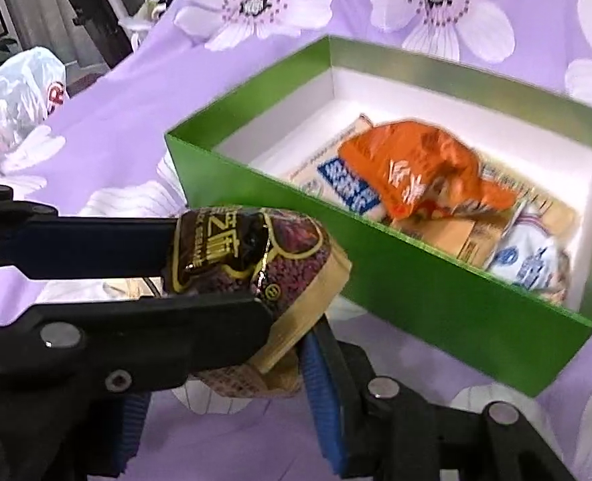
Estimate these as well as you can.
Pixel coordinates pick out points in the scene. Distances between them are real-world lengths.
How much is the distance from the spot at pixel (104, 221) to the spot at pixel (256, 439)?
13.4 centimetres.
Hey, which is nearer the camera, the spot at pixel (459, 328) or the spot at pixel (444, 223)?
The spot at pixel (459, 328).
I need the depth offset of the spot at pixel (205, 74) relative to the spot at pixel (412, 366), please.
25.4 centimetres.
